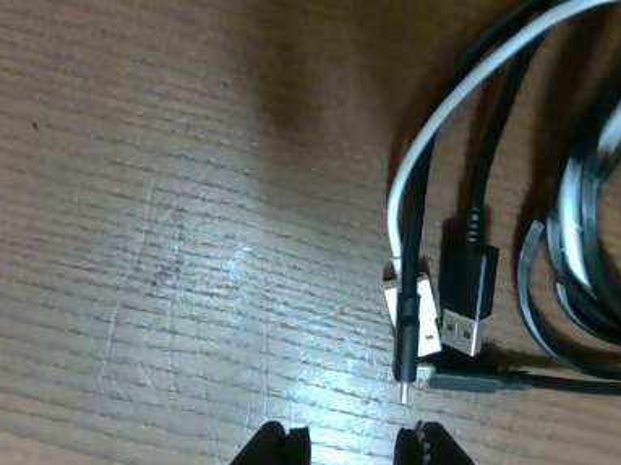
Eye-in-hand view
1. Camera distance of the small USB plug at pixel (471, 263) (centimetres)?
Estimated at 14.8 cm.
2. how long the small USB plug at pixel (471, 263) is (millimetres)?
I'd say 31 mm.
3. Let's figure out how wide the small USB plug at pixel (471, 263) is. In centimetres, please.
1.5 cm wide.
